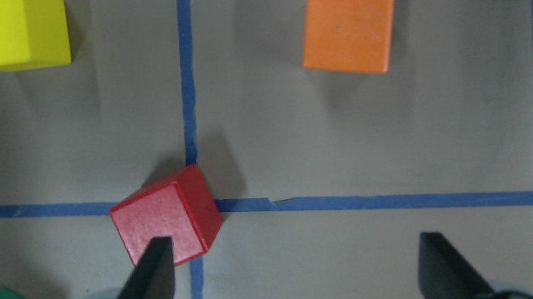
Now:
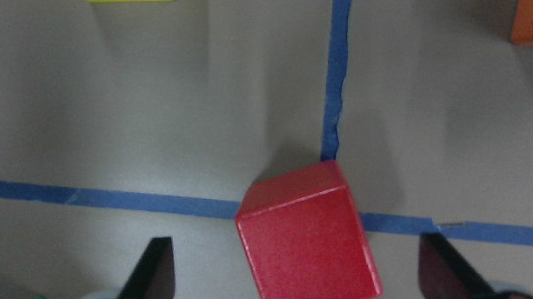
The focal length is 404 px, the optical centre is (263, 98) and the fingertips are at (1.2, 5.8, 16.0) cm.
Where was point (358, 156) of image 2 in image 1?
[212, 160]
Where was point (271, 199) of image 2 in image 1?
[136, 195]
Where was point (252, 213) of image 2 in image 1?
[122, 206]
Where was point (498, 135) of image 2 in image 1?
[304, 134]
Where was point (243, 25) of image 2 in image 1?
[121, 76]
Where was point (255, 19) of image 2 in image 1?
[128, 70]
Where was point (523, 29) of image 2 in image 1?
[309, 58]
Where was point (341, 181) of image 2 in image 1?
[186, 177]
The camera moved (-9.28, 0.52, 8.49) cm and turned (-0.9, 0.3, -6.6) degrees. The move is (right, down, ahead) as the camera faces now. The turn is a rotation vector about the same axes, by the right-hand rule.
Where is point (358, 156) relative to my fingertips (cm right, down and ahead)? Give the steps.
Same point in image 1: (212, 160)
Lens distortion: small
Without the rotation = (212, 160) rotated by (0.9, -0.3, 6.6) degrees = (204, 147)
Disparity in x = 204 - 358 = -154 px
Pixels from centre = 204 - 263 = -59 px
Depth = (focal length · move right - pixels from centre · move ahead) / disparity = (404 · (-9.28) - (-59) · 8.49) / (-154) = (-3749.12 - (-500.91)) / (-154) = -3248.21 / (-154) = 21.1 cm
Right of the camera = (x - centre x) · depth / focal length = (358 - 263) · 21.1 / 404 = 5.0 cm
Down from the camera = (y - centre y) · depth / focal length = (156 - 98) · 21.1 / 404 = 3.0 cm
From the fingertips = (right, down, depth) - fingertips = (5.0, 3.0, 21.1) - (1.2, 5.8, 16.0) = (3.8, -2.8, 5.1) cm
Between the fingers? no
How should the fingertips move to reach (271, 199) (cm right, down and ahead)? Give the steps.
Same point in image 1: (136, 195)
Lens distortion: small
Without the rotation = (136, 195) rotated by (0.9, -0.3, 6.6) degrees = (124, 173)
Disparity in x = 124 - 271 = -147 px
Pixels from centre = 124 - 263 = -139 px
Depth = (focal length · move right - pixels from centre · move ahead) / disparity = (404 · (-9.28) - (-139) · 8.49) / (-147) = (-3749.12 - (-1180.11)) / (-147) = -2569.01 / (-147) = 17.5 cm
Right of the camera = (x - centre x) · depth / focal length = (271 - 263) · 17.5 / 404 = 0.3 cm
Down from the camera = (y - centre y) · depth / focal length = (199 - 98) · 17.5 / 404 = 4.4 cm
From the fingertips = (right, down, depth) - fingertips = (0.3, 4.4, 17.5) - (1.2, 5.8, 16.0) = (-0.9, -1.4, 1.5) cm
Between the fingers? no
